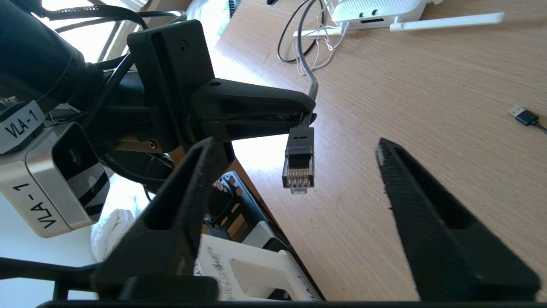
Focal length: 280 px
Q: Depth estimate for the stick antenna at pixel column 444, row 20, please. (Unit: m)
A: 0.421
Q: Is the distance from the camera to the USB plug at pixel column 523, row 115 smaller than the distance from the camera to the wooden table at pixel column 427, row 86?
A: Yes.
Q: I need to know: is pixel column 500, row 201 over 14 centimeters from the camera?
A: Yes.
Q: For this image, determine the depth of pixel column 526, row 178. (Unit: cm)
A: 31.0
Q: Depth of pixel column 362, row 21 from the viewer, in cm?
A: 54.9
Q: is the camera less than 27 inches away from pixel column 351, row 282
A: Yes.
